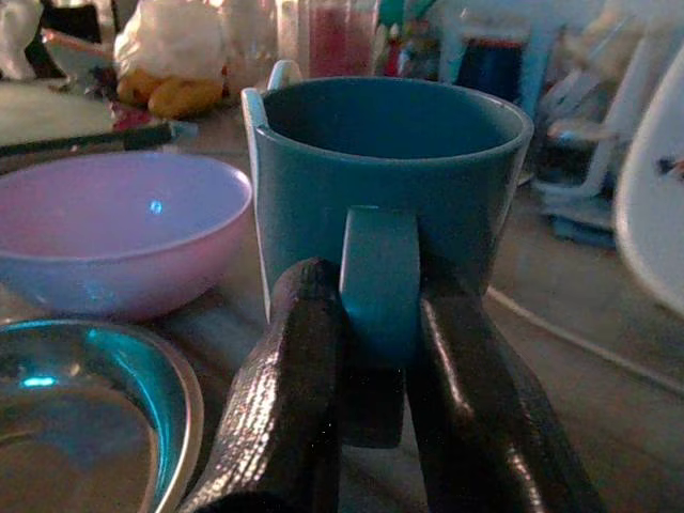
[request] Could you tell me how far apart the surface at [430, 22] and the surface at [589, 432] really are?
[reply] 50.8 centimeters.
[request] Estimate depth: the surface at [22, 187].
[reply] 24.9 centimeters.
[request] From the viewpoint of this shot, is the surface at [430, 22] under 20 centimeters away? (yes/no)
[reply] No.
